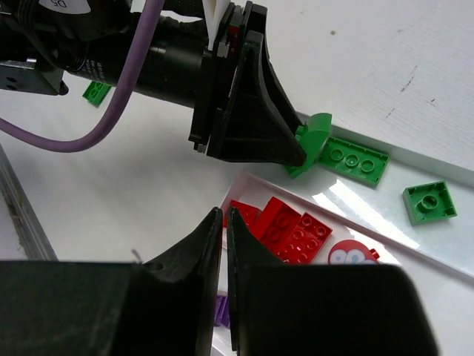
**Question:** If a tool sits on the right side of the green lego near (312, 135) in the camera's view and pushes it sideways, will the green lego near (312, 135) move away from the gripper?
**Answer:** no

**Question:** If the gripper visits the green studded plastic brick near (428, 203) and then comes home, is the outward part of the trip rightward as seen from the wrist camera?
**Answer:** yes

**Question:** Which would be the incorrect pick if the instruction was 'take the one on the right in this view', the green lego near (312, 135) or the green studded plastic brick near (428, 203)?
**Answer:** the green lego

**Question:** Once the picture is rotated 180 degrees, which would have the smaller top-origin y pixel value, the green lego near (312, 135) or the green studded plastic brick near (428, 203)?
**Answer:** the green studded plastic brick

